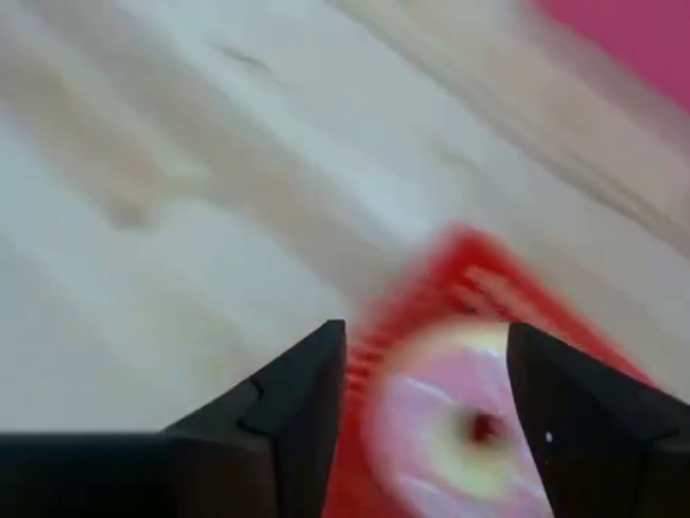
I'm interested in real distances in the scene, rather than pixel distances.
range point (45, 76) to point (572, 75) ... 27.4 cm.
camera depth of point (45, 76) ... 25.7 cm.
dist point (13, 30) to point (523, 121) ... 27.4 cm.
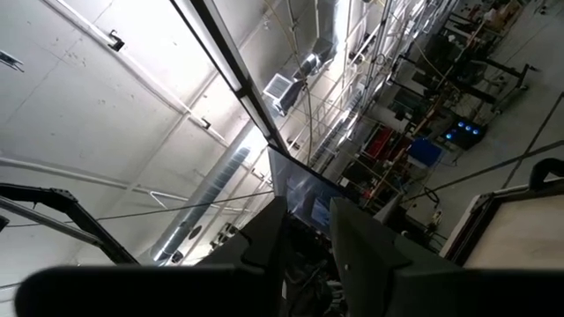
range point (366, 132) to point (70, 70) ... 460.6 cm.
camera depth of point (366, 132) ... 541.7 cm.
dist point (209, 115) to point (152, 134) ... 76.8 cm.
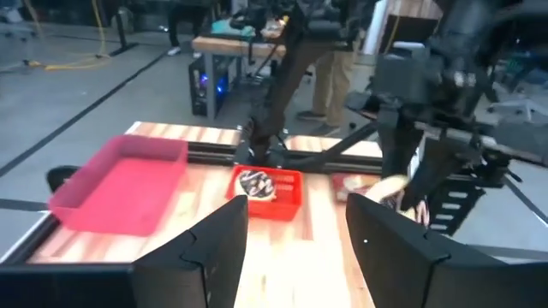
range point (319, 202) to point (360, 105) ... 38.2 cm.
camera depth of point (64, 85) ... 335.8 cm.
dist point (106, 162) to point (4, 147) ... 239.9 cm.
